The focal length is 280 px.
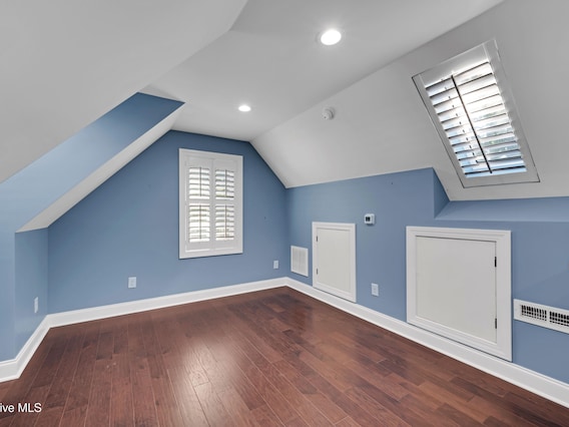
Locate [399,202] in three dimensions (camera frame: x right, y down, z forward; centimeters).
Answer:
(122, -11, 301)

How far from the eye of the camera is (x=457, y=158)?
2435mm

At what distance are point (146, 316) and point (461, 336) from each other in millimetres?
3331

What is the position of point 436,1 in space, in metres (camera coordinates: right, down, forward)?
(0.82, -1.14, 1.52)

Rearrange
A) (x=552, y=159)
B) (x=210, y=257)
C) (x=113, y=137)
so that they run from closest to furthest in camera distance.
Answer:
(x=552, y=159), (x=113, y=137), (x=210, y=257)

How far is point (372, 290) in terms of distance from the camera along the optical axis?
326cm

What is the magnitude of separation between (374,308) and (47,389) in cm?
305

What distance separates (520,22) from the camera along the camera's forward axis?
5.13 ft

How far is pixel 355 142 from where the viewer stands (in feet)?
9.97

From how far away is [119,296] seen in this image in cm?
334

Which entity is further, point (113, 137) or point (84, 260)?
point (84, 260)

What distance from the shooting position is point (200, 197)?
12.9 ft

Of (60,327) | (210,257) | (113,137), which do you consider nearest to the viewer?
(113,137)

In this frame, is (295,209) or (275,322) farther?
(295,209)

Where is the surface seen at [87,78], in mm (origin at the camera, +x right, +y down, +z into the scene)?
(-816, -558, 1104)

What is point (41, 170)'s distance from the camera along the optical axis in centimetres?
211

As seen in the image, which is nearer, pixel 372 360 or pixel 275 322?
pixel 372 360

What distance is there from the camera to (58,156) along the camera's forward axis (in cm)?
218

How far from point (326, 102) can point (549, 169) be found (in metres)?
1.84

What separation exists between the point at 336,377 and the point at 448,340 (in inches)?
45.2

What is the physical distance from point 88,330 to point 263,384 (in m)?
2.15

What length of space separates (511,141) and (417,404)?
1963mm

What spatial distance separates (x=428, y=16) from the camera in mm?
1641
